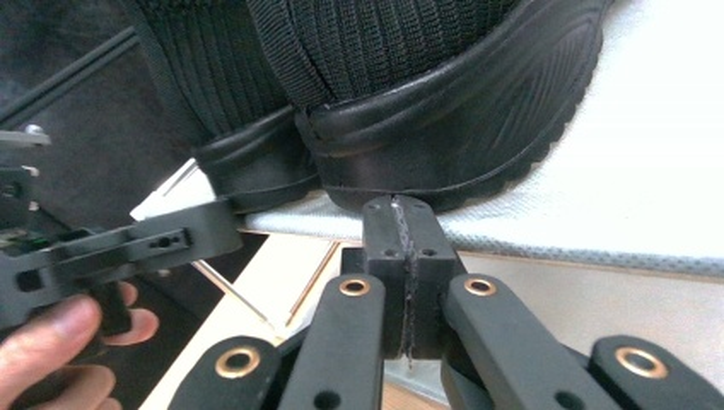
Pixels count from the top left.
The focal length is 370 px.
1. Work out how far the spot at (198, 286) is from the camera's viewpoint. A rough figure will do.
Close to 126 centimetres.
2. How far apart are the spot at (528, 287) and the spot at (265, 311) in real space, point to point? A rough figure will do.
I'd say 31 centimetres.
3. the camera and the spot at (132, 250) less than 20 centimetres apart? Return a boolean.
true
